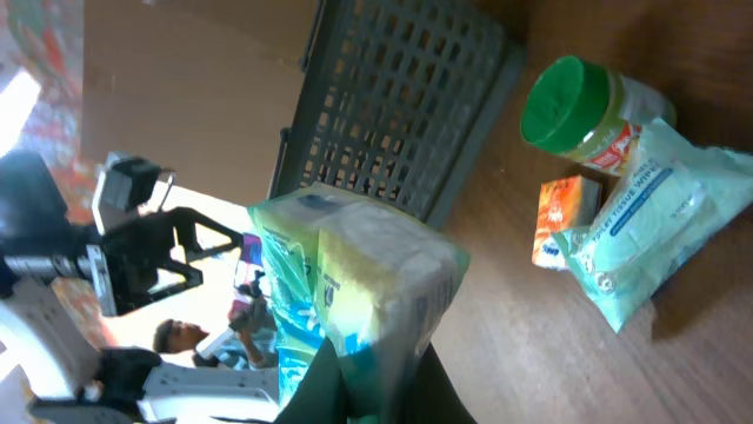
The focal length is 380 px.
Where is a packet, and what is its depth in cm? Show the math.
Position in the image: (684, 190)
Edges: (621, 179), (693, 253)
Apparent span = √((693 - 621)² + (253 - 179)²) = 103 px
Actual span ≈ 5.9 cm
Depth = focal length × actual span / apparent span = 380 × 5.9 / 103 = 21.8 cm
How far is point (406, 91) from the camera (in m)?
0.513
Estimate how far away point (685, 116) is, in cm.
26.4
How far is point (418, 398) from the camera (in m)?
0.063
